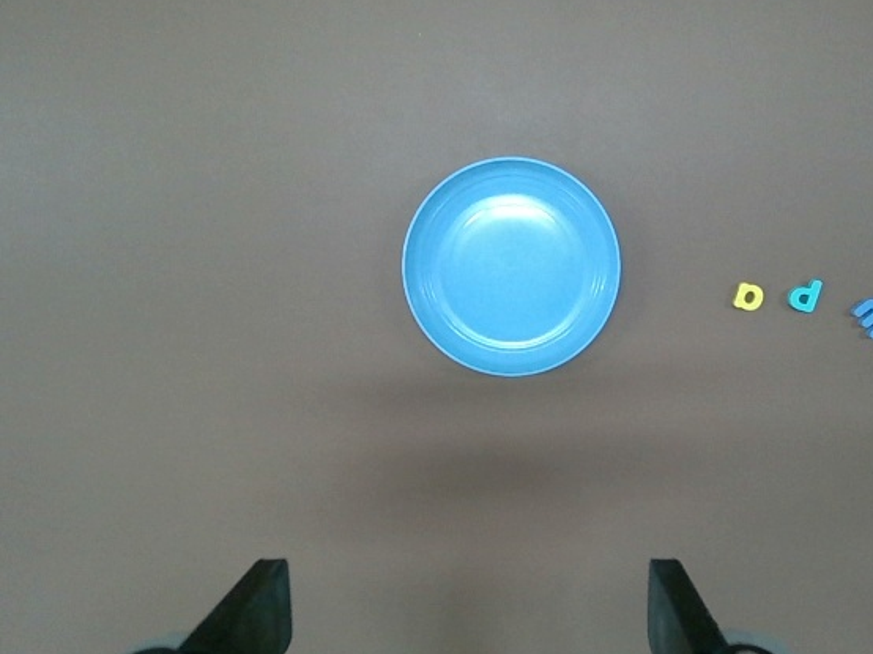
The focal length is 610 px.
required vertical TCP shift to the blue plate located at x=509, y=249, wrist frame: up by 11.2 centimetres
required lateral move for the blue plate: right
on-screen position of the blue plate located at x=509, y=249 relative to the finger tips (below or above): above
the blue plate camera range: 56.4 centimetres
